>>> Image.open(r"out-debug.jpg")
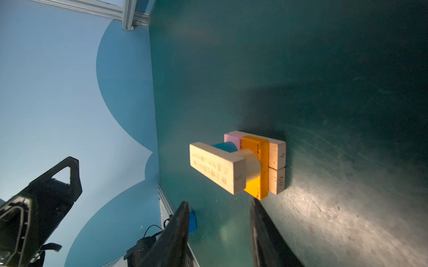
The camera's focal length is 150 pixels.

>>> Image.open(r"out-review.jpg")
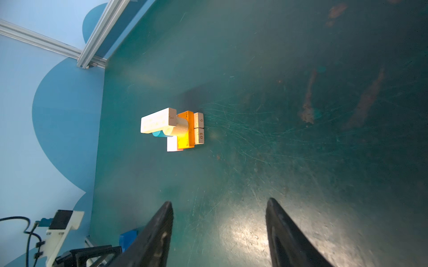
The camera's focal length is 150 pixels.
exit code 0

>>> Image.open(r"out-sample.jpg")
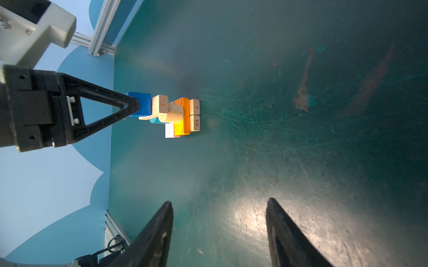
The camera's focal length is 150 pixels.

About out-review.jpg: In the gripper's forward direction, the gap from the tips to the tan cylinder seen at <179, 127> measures 5.6 in.
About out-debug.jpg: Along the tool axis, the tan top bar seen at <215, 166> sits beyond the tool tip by 1.5 in.
